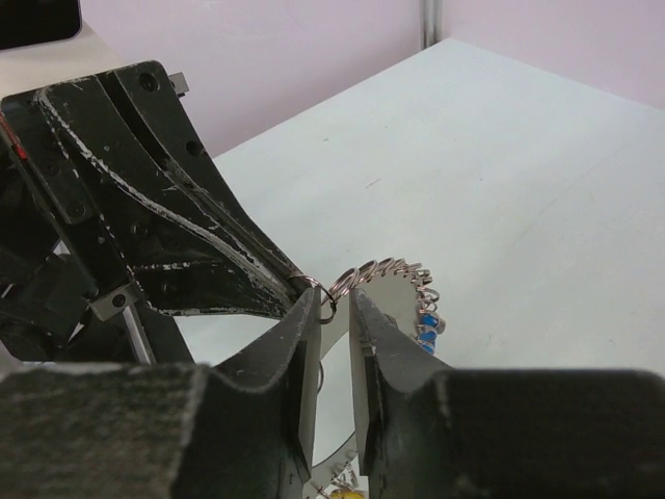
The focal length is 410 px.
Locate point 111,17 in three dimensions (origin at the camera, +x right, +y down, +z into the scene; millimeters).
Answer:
(-293, -305, 522)

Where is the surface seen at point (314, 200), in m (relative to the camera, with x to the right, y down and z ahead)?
(-0.032, -0.073, 0.571)

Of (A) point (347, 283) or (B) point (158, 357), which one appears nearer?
(A) point (347, 283)

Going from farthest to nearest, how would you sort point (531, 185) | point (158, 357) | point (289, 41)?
point (289, 41) → point (531, 185) → point (158, 357)

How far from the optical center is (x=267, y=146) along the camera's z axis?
0.677 m

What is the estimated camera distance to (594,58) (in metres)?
0.589

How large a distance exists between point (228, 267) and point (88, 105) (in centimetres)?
7.9

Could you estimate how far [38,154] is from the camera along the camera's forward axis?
15.1cm

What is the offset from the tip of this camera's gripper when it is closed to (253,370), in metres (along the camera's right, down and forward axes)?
(-0.015, 0.006, -0.072)

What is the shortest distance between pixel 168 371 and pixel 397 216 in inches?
19.71

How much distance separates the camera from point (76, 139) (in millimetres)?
146

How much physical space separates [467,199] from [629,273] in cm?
19.5

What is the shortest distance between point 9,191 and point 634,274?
20.81 inches

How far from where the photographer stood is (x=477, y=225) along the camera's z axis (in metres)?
0.492

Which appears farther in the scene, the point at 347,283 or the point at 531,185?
the point at 531,185

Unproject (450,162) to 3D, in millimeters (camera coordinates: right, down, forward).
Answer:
(160, -126, 573)

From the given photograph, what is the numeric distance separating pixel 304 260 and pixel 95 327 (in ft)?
0.777

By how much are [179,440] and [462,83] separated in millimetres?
772

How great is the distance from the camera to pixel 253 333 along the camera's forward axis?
0.450 m

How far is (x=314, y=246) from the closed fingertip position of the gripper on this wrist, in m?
0.367

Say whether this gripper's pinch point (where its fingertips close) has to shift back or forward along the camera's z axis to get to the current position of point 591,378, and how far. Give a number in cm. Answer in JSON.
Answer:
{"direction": "back", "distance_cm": 11.5}

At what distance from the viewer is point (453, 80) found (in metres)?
0.711

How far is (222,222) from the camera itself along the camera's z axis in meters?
0.156

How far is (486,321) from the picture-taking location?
16.05 inches

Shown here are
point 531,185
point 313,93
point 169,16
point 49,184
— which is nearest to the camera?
point 49,184

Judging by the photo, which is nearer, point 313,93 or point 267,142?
point 267,142

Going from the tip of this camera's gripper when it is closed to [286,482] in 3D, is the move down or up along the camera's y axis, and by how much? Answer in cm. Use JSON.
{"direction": "down", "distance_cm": 2.6}
